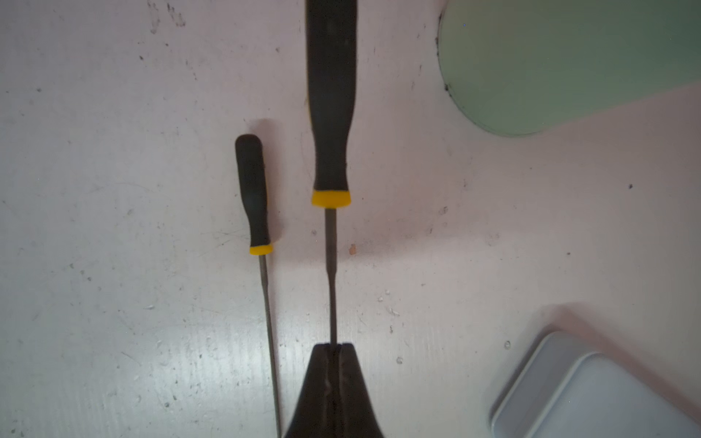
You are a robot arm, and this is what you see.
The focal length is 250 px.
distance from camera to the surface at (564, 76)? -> 4.0 in
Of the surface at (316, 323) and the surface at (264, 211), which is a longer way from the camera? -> the surface at (316, 323)
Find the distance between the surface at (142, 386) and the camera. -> 5.8 in
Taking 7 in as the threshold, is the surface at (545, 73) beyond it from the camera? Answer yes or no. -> no
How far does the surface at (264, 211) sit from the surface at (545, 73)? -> 5.6 in
